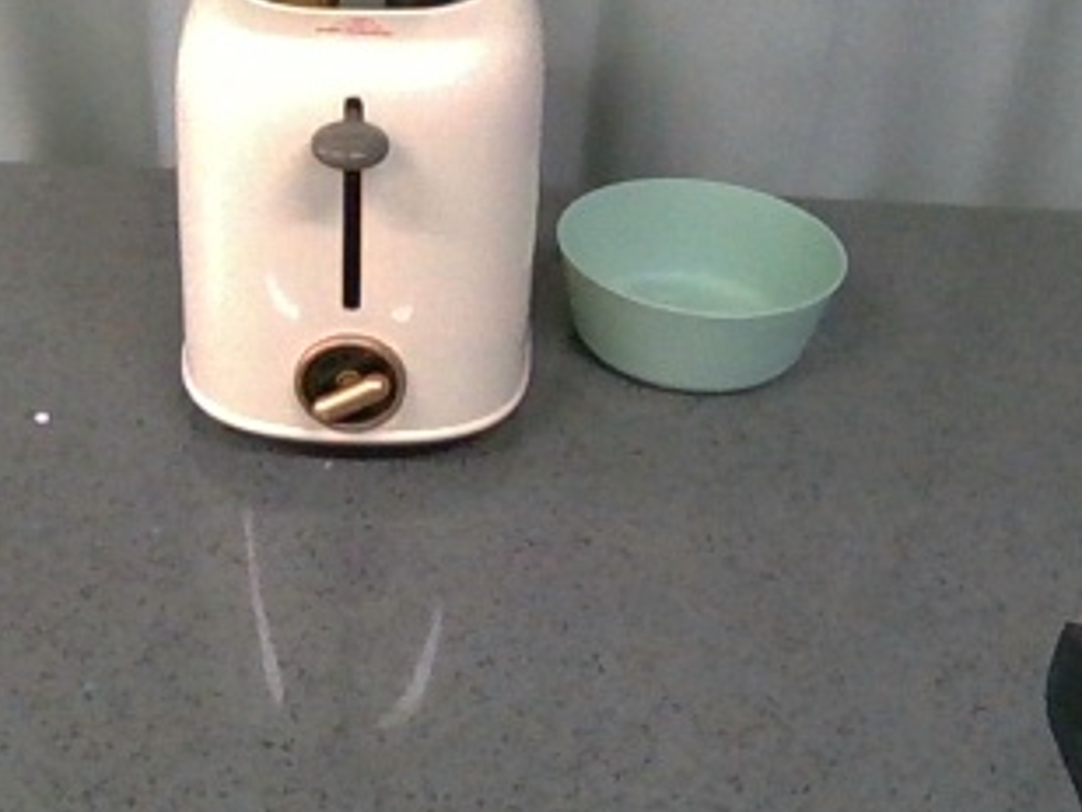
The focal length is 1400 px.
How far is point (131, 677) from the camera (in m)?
0.435
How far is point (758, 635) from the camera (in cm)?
45.4
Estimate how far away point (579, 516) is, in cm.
50.7
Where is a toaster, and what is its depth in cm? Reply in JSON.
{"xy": [355, 138], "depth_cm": 43.4}
